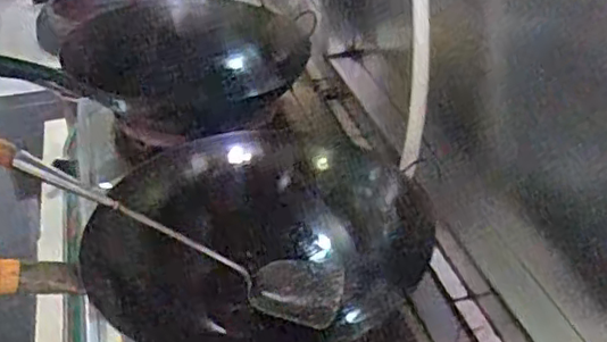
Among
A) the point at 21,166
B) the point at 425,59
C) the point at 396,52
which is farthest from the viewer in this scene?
the point at 396,52

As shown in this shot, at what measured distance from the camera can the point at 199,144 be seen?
2.681 ft

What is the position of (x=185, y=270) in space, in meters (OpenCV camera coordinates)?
(-0.122, 0.104, 0.710)

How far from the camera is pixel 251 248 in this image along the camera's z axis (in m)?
0.755

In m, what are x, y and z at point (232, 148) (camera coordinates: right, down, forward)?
(-0.082, -0.026, 0.793)

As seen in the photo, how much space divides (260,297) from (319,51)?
2.300 ft

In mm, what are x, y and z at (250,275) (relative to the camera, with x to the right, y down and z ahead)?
(-57, 112, 736)

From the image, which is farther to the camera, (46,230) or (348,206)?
(46,230)

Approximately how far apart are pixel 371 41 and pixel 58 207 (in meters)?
0.659

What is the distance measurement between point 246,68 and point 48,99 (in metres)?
0.499

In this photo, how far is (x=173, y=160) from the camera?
2.631 ft

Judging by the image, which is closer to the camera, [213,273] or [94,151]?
[213,273]

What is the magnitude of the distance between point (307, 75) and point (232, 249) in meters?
0.577

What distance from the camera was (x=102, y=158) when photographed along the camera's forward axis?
117.1 cm

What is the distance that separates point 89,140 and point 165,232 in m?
0.485

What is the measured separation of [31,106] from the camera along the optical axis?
1.384 m

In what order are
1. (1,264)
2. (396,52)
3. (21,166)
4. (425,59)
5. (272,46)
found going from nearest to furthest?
(1,264) → (21,166) → (425,59) → (272,46) → (396,52)

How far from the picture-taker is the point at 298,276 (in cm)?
73.9

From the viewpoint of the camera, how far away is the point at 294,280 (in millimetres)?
737

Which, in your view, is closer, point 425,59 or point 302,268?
point 302,268

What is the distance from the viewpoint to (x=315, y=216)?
0.750 meters

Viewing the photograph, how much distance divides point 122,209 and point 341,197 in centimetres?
23.4

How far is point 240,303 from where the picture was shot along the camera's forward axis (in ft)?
2.340
